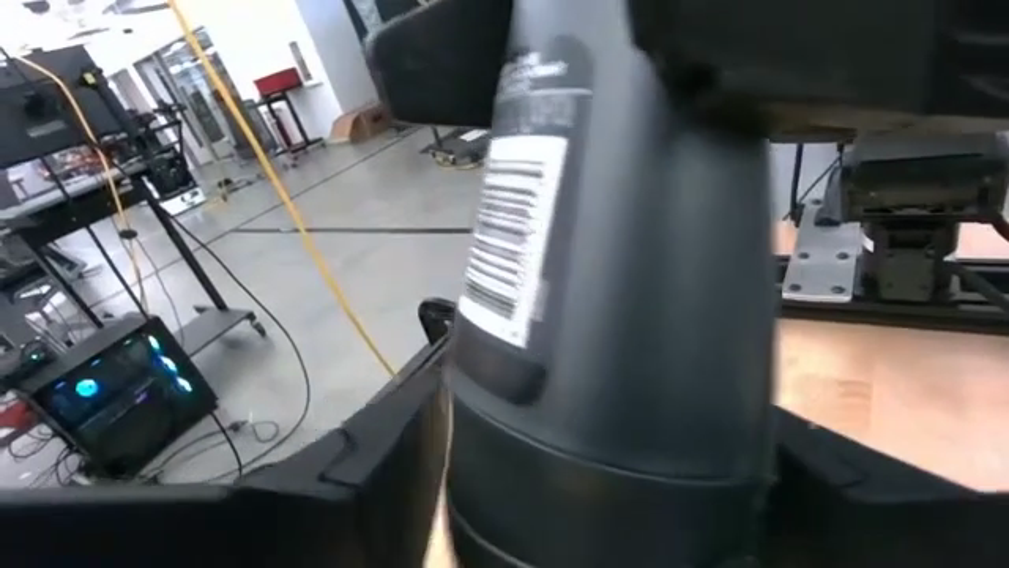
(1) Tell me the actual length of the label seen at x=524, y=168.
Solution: 2.4 cm
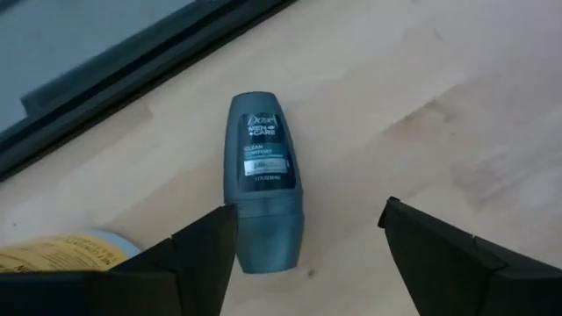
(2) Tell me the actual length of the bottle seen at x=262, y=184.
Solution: 10.0 cm
